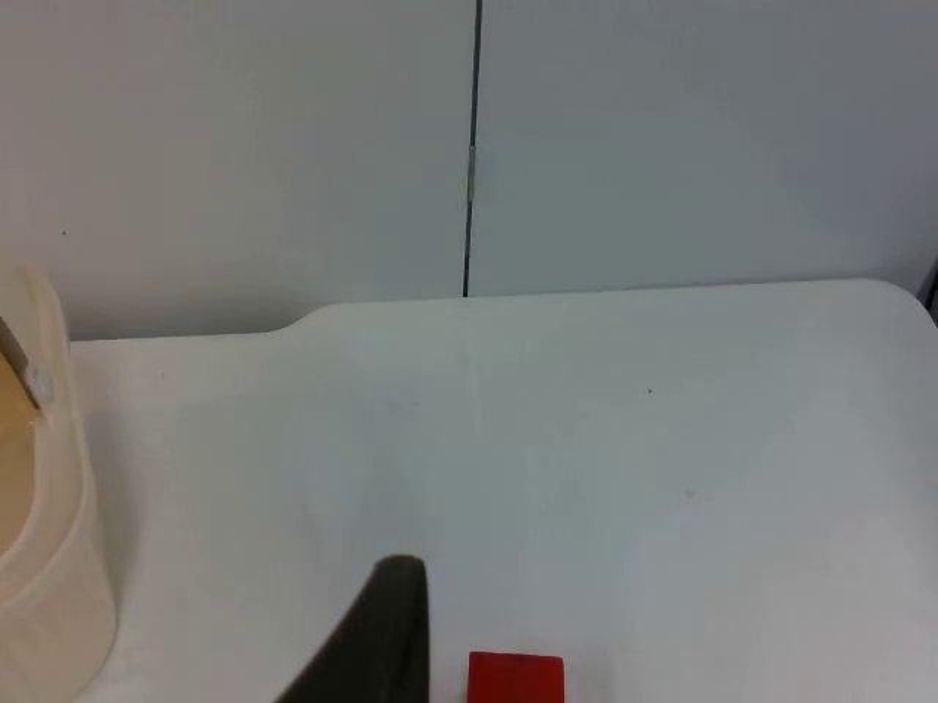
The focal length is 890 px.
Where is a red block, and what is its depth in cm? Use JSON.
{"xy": [516, 680], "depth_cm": 45.4}
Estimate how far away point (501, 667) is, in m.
0.460
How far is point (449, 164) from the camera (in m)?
0.608
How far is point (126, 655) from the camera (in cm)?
50.3
